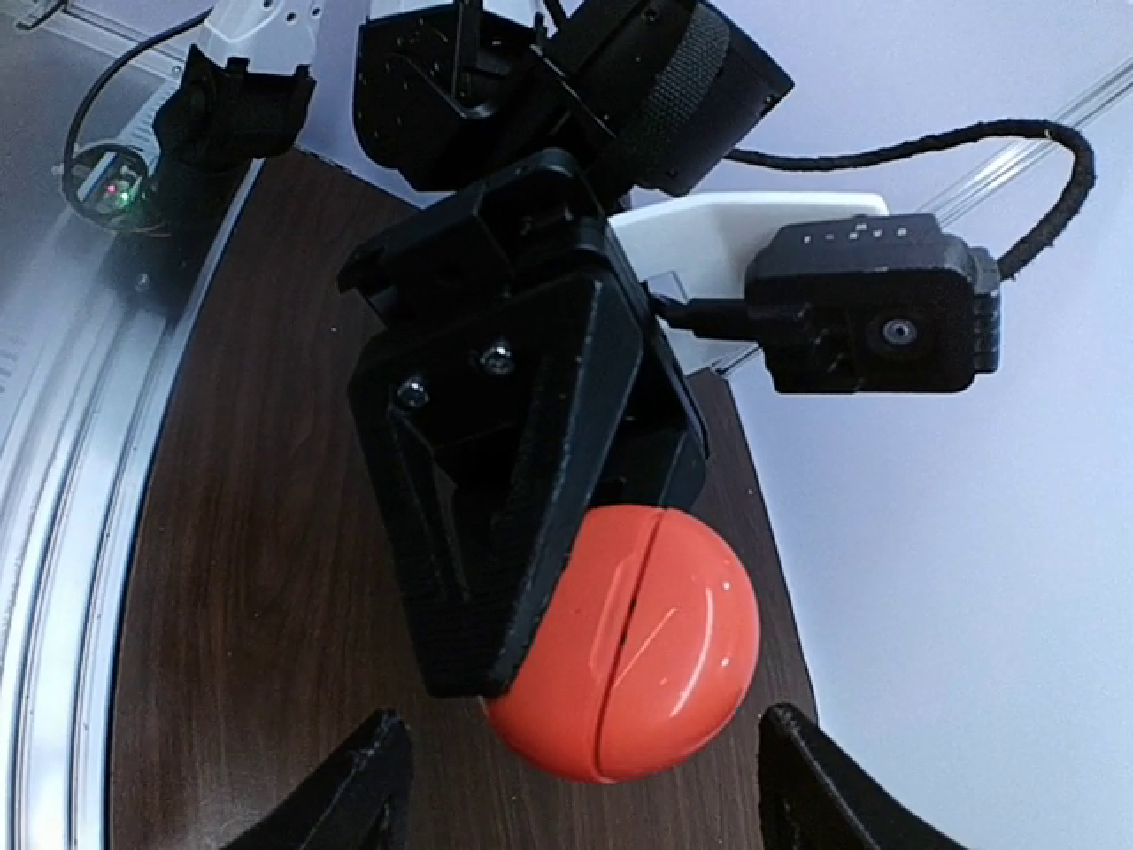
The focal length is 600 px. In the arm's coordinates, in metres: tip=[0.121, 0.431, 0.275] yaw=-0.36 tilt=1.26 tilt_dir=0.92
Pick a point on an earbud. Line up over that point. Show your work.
Earbud: at (639, 668)
Spot straight below the gripper: (584, 742)
Offset right in the picture ≈ -0.008 m (measured parallel to the ground, though from here the point appears right of the landing spot)
Offset up in the picture ≈ 0.007 m
Picture right, in the arm's axes = (cos(yaw), sin(yaw)) = (cos(-0.36), sin(-0.36)) = (0.936, -0.352)
Picture up, in the arm's axes = (-sin(yaw), cos(yaw)) = (0.352, 0.936)
Move = offset right × picture right + offset up × picture up = -0.008 × (0.936, -0.352) + 0.007 × (0.352, 0.936) = (-0.005, 0.009) m
New position = tip + move = (0.121, 0.431) + (-0.005, 0.009) = (0.116, 0.440) m
Length of the move = √((-0.005)² + 0.009²) = 0.010 m
Lined up before moving (within 0.02 m)? 0.010 < 0.02, so yes
